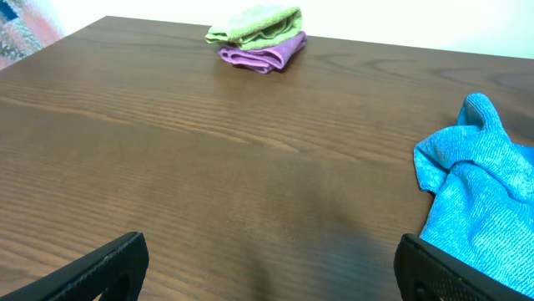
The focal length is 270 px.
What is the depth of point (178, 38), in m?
0.559
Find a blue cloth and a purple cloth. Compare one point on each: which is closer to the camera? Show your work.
Blue cloth: pixel (473, 167), depth ≈ 25.8 cm
Purple cloth: pixel (262, 59), depth ≈ 43.9 cm
Comparison: 25.8 < 43.9
Closer to the camera: blue cloth
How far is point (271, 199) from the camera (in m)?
0.276
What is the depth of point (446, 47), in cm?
54.4
